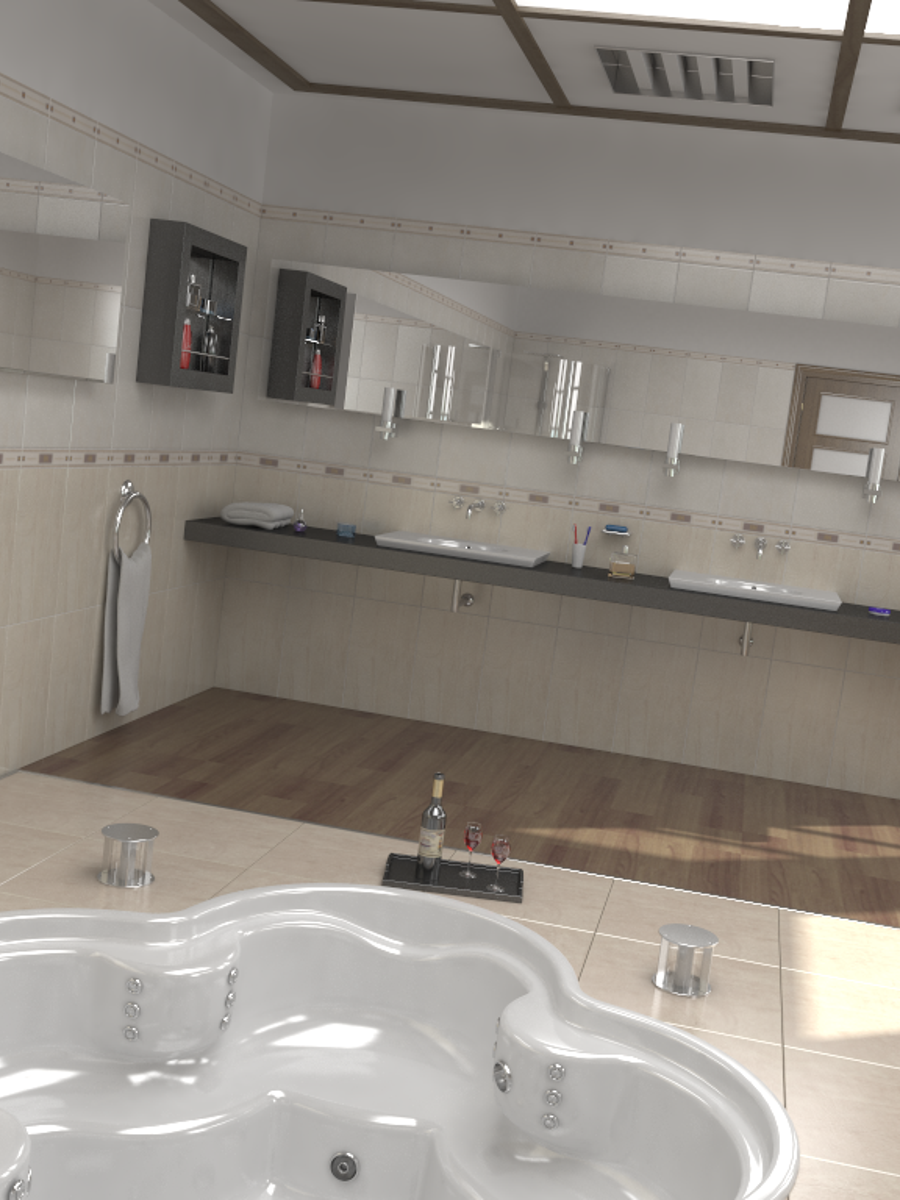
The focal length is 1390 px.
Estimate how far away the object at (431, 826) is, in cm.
400.3
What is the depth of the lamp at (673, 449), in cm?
562.5
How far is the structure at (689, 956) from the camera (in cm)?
347.2
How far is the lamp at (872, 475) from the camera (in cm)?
549.2
